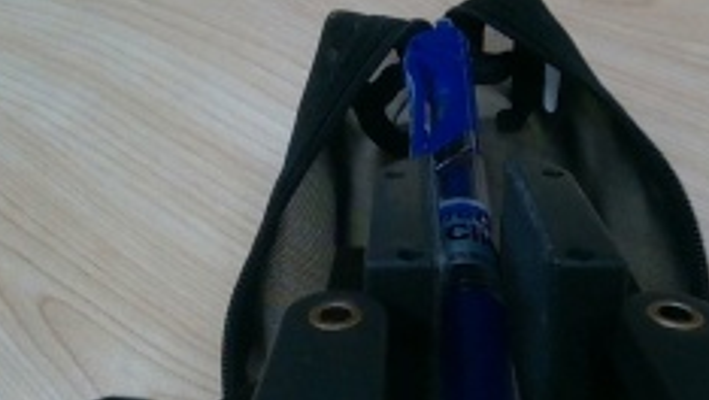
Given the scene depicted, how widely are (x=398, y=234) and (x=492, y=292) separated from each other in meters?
0.02

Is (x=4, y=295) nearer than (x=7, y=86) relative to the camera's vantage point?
Yes

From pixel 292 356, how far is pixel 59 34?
0.943ft

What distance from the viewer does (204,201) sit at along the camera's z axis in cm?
24.2

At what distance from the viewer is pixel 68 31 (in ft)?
1.01

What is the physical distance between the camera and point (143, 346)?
21.8 centimetres

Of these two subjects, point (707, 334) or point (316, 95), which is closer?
point (707, 334)

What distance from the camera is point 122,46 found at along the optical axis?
29.4 centimetres

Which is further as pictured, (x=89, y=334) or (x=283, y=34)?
(x=283, y=34)

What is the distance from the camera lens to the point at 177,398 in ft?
0.68

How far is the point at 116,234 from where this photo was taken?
0.795 feet

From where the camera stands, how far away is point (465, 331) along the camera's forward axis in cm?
9.1

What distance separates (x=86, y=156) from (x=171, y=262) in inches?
2.60

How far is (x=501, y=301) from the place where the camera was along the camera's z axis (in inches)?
3.77

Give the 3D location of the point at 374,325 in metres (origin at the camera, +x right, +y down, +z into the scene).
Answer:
(0.002, 0.013, 0.071)

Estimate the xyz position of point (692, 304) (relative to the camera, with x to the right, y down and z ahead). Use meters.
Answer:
(0.038, 0.012, 0.072)

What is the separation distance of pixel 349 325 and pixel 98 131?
227mm
